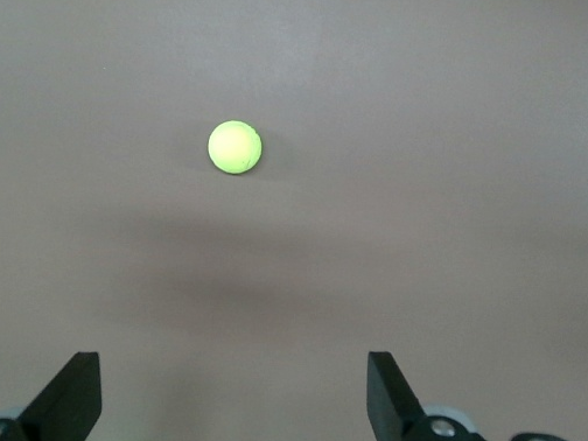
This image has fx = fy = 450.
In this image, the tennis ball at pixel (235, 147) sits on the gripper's left.
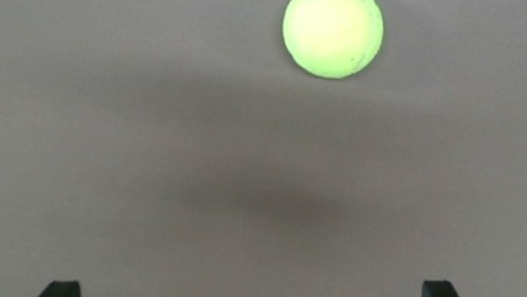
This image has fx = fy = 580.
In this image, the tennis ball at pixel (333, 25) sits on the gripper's right.
